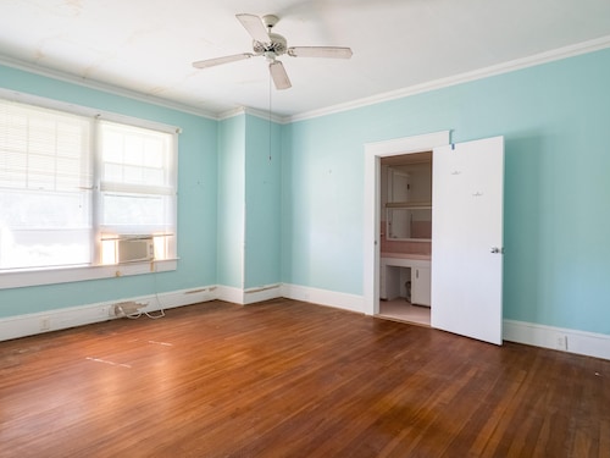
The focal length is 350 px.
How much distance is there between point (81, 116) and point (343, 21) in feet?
10.8

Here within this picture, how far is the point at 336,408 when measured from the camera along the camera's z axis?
2471 mm

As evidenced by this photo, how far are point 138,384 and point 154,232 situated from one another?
260 cm

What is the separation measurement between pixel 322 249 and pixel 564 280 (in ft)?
9.69

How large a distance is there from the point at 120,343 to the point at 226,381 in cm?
152

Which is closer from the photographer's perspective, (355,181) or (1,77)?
(1,77)

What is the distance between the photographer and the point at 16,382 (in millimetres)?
2731

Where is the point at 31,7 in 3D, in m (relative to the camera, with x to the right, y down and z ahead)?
(-2.20, -1.77, 2.72)

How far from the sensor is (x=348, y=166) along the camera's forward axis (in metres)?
5.17

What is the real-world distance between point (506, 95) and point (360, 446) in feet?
12.2

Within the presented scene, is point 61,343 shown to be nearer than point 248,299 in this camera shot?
Yes

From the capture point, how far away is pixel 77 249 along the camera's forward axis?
13.7 ft

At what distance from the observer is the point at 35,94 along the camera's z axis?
3.77m

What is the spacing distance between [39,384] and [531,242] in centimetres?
466

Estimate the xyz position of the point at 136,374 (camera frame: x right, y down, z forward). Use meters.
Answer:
(-1.41, 1.21, 2.94)

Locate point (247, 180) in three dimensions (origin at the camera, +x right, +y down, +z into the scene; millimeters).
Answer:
(-892, -749, 5353)

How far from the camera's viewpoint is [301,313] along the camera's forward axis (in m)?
4.95

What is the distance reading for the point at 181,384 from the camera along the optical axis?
278cm

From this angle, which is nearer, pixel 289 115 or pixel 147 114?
pixel 147 114

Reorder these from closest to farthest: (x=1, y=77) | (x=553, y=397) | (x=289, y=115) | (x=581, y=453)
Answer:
(x=581, y=453), (x=553, y=397), (x=1, y=77), (x=289, y=115)

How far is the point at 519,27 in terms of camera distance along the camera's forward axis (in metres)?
3.12

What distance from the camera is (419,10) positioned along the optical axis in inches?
112

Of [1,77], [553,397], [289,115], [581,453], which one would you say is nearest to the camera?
[581,453]
